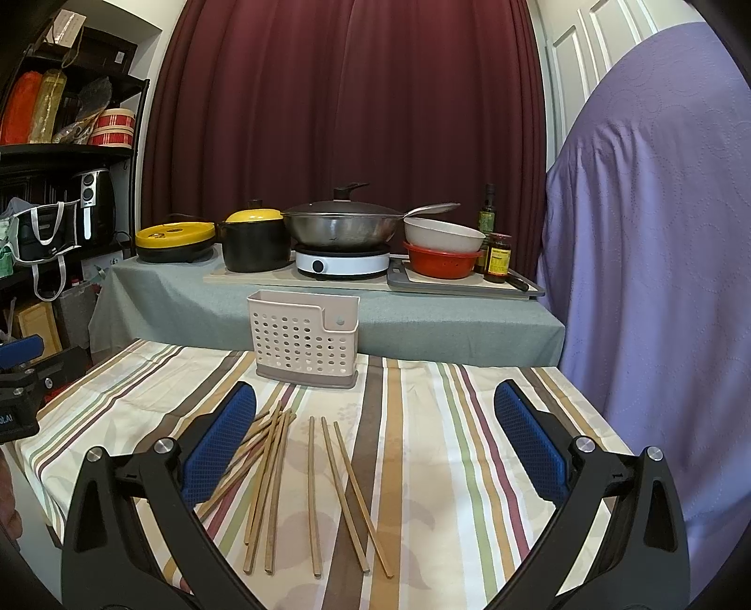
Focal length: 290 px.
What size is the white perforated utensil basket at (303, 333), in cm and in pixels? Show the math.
Physical size ≈ 16.1 cm
Edge pixels: (299, 384), (305, 293)
Size in pixels = √((305 - 299)² + (384 - 293)²) = 91 px
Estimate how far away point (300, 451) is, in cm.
33.2
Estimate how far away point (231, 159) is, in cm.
100.5
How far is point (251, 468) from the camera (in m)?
0.288
